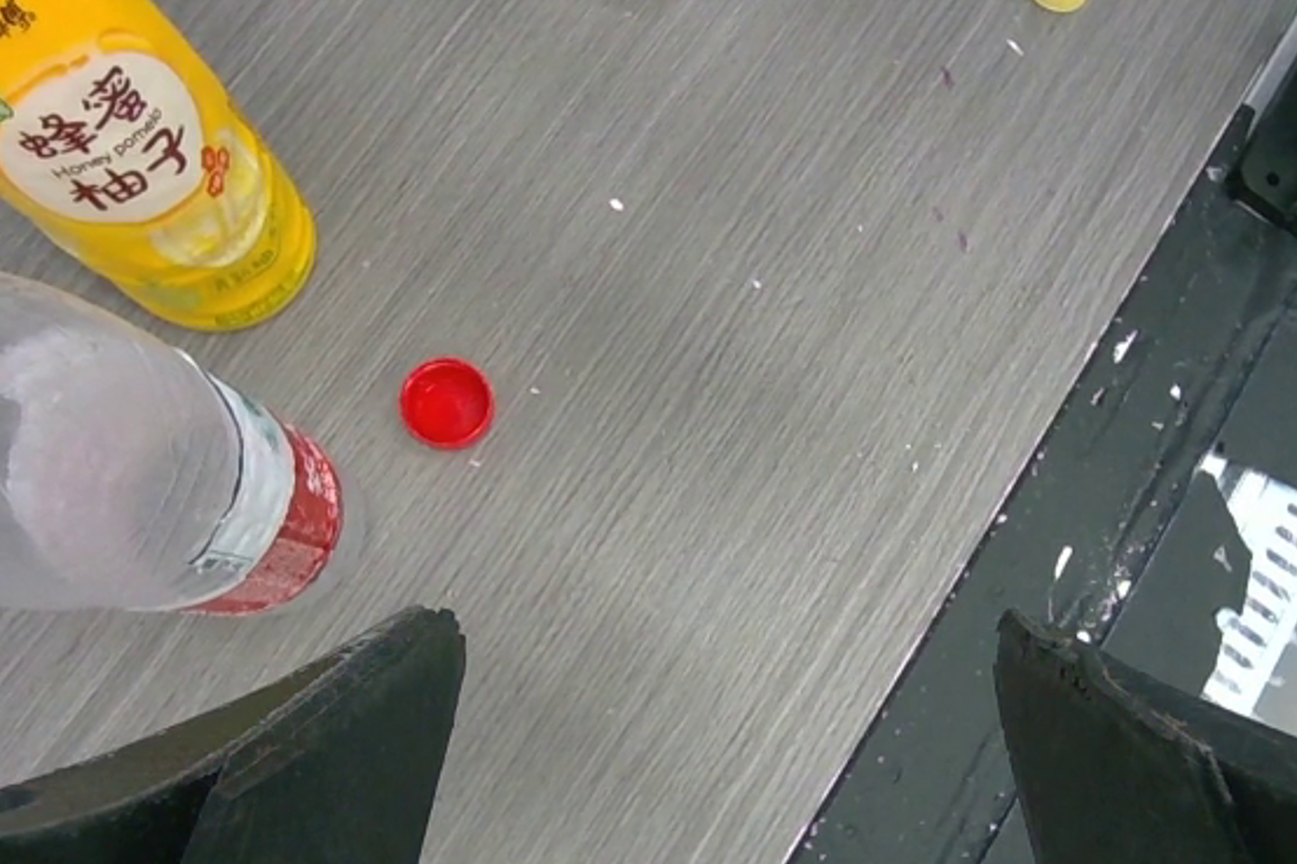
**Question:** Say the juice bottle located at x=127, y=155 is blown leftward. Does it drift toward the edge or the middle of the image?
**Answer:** the edge

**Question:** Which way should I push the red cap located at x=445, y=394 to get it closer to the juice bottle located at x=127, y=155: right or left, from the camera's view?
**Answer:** left

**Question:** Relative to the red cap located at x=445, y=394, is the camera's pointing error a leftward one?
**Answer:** no

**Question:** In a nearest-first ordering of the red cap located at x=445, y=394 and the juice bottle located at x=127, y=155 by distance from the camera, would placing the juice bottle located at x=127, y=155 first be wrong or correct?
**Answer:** correct

